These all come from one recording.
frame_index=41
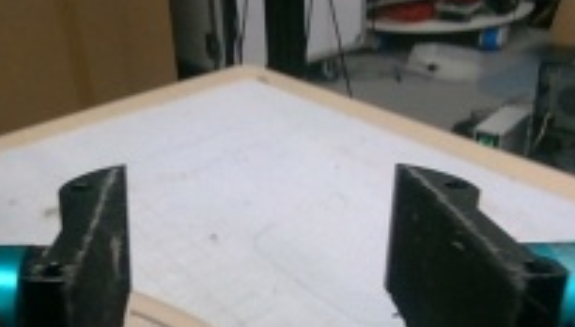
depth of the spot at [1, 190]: 0.574 metres.
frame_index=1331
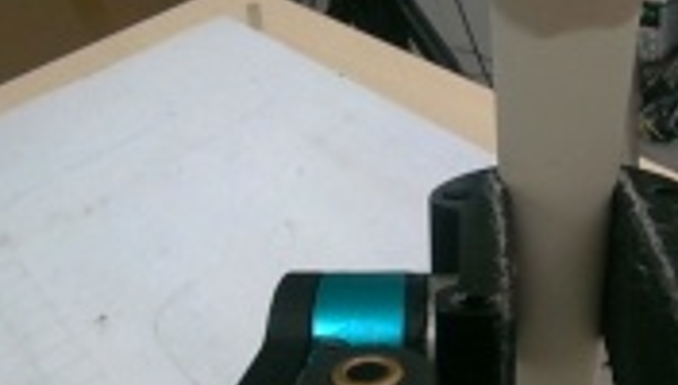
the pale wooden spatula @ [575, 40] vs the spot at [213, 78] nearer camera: The pale wooden spatula @ [575, 40].
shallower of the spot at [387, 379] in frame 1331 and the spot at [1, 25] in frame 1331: The spot at [387, 379] in frame 1331.
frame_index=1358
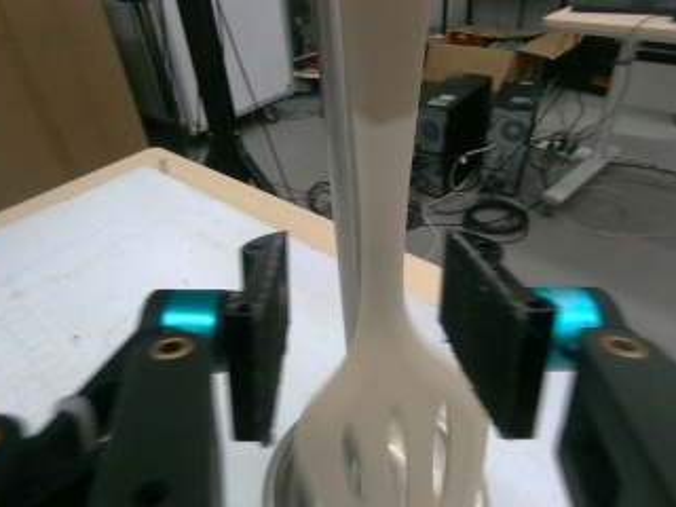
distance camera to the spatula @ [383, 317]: 0.117 metres.
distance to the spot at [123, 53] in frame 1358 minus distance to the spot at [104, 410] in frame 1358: 2.010 metres.
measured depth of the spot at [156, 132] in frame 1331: 0.657 metres.
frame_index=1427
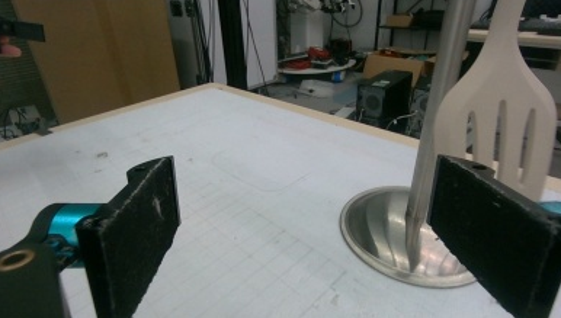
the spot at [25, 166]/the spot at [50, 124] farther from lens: The spot at [50, 124].
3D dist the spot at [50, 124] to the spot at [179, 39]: 1.024 metres.
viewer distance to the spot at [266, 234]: 0.331 metres.
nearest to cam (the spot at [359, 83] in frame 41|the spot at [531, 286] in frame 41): The spot at [531, 286] in frame 41.
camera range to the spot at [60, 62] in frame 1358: 1.684 metres.
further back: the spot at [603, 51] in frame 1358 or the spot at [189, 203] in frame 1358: The spot at [603, 51] in frame 1358.
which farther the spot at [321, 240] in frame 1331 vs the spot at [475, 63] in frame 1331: The spot at [475, 63] in frame 1331.
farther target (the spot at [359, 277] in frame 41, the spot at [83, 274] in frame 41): The spot at [359, 277] in frame 41.
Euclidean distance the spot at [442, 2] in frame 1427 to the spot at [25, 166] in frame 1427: 3.451 metres.
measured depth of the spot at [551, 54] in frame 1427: 1.717 metres.
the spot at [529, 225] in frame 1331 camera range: 0.100 metres.
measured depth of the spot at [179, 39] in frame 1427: 2.233 metres.
